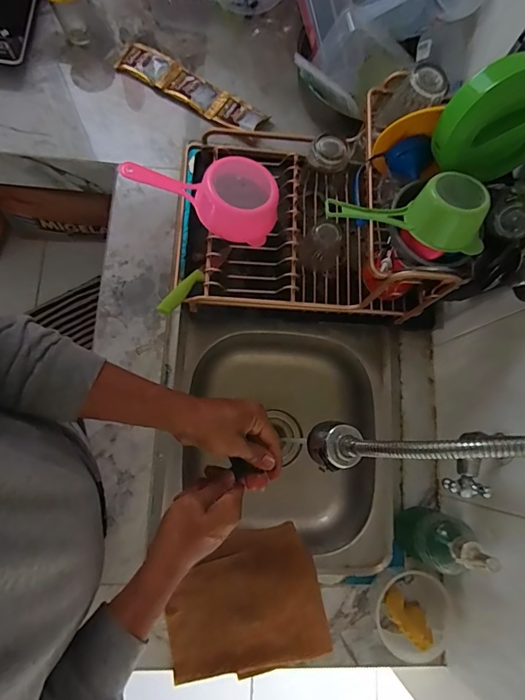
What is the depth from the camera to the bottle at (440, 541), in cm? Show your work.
Edge pixels: (394, 519), (498, 570)
True size across the line of sight ~ 16.0 cm
Size in the image = sqrt((498 - 394)**2 + (570 - 519)**2) = 116 px
Focal length ~ 420 px
Distance from the camera = focal length * true size / size in the image = 420 * 16.0 / 116 = 57.9 cm
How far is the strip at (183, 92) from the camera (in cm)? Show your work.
Edge pixels: (123, 53), (261, 128)
True size across the line of sight ~ 29.0 cm
Size in the image = sqrt((261 - 123)**2 + (128 - 53)**2) = 157 px
Distance from the camera = focal length * true size / size in the image = 420 * 29.0 / 157 = 77.6 cm
